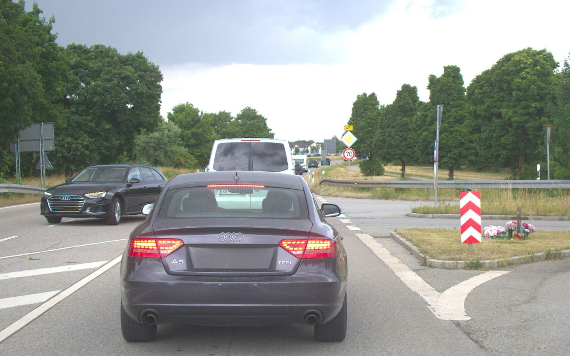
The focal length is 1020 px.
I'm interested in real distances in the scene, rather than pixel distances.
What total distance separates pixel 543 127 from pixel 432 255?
5372cm

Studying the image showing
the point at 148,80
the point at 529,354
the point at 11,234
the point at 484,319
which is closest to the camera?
the point at 529,354

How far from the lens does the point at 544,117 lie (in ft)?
218

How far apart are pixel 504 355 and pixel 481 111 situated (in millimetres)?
63315

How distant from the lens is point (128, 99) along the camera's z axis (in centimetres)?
7223

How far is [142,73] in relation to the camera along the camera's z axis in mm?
73539

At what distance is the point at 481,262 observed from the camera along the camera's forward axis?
45.8 feet

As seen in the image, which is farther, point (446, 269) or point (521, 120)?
point (521, 120)

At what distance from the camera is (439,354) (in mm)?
7942

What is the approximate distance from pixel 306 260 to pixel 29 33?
38.8 meters

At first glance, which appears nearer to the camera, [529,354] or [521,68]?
[529,354]

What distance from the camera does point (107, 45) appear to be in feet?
247

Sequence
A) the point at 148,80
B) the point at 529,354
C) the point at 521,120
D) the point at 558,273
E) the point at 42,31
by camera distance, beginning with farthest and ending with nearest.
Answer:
the point at 148,80
the point at 521,120
the point at 42,31
the point at 558,273
the point at 529,354

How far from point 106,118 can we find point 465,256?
60.7 meters

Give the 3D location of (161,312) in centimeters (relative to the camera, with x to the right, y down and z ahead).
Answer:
(-88, 99, 734)

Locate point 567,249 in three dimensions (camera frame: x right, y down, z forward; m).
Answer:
(4.45, 1.17, 15.93)

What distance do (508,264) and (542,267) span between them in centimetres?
67

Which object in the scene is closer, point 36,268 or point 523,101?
point 36,268

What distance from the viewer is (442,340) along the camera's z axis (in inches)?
338

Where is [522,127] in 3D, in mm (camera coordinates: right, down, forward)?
(15597, -3054, 66418)

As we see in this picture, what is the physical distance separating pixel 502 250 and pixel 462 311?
5.28 meters

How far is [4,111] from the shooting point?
4004 centimetres

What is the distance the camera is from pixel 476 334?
8943mm
